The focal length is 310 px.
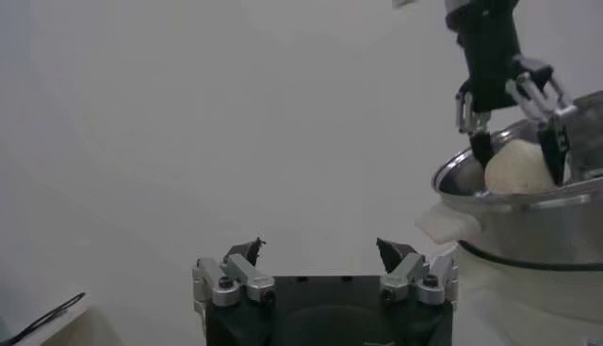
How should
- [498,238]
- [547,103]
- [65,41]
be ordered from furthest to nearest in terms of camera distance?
1. [65,41]
2. [498,238]
3. [547,103]

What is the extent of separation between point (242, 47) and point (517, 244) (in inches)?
21.69

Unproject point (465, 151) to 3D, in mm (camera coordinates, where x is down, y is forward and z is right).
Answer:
(-33, 452, 239)

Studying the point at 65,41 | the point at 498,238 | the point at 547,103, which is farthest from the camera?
the point at 65,41

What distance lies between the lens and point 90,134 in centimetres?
61.8

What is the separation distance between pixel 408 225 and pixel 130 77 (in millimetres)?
637

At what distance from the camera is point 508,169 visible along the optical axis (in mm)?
314

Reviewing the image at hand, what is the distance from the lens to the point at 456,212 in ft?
1.099

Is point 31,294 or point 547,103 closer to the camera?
point 547,103

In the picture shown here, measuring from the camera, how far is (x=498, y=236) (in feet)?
0.954

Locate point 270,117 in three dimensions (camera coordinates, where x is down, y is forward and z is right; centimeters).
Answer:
(-11.4, 62.1, -6.4)

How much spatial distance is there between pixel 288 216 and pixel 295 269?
4.42 inches

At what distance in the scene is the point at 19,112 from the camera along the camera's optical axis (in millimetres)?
611

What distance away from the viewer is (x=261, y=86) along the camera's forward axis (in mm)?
614

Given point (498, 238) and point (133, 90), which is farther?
point (133, 90)

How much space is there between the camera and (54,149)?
2.032 feet

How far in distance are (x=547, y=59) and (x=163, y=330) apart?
995 mm

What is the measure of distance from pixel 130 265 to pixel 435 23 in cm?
79.9

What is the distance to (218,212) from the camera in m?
0.634

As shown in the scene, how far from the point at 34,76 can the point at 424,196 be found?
0.819 meters

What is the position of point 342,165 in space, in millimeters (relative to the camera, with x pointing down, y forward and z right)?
(-19, 634, 80)

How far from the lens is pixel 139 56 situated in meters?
0.603

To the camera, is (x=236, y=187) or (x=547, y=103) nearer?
(x=547, y=103)
